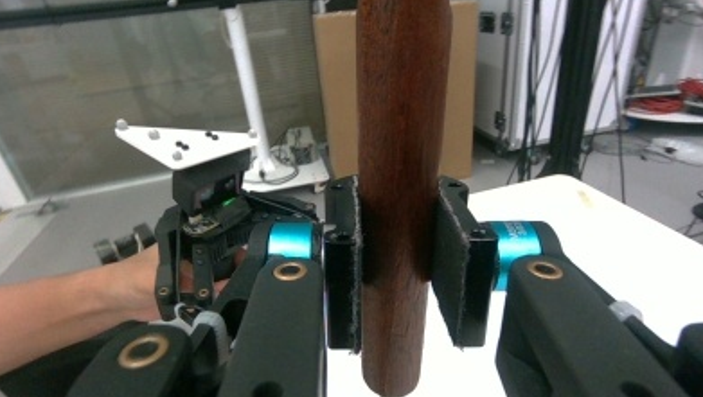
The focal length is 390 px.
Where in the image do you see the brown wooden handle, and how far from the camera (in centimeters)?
(403, 158), 8.3 centimeters

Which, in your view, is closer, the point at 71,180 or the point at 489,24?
the point at 489,24

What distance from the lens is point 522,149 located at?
1.369 meters

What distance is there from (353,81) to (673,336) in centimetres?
172.9

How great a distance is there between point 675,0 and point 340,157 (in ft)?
6.966

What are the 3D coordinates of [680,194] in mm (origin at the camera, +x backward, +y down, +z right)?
(-1833, -17, 1559)

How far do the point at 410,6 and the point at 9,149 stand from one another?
3125 mm

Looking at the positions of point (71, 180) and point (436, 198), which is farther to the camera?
point (71, 180)

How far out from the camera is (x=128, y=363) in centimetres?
5.1

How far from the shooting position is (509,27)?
199.2 cm

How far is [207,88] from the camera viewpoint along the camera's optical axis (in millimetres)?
2563

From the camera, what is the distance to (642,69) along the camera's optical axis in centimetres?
263.3

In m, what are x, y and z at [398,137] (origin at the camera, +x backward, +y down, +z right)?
(-0.081, -0.013, 0.010)

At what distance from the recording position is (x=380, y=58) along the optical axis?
0.076 metres

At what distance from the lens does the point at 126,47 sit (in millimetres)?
2335

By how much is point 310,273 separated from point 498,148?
2457 millimetres

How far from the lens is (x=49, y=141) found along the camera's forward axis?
7.929 feet

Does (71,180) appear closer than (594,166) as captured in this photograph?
No
